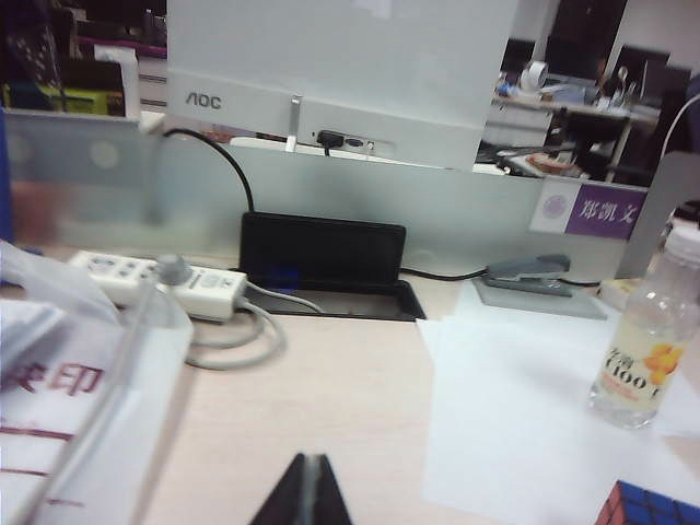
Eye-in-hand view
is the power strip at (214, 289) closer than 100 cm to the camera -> yes
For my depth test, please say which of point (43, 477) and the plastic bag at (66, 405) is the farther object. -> plastic bag at (66, 405)
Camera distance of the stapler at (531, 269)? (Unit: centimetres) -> 75.2
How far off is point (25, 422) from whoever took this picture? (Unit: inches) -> 14.1
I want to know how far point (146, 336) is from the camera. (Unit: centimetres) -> 46.4
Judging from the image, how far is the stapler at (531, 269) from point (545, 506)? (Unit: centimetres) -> 41.2
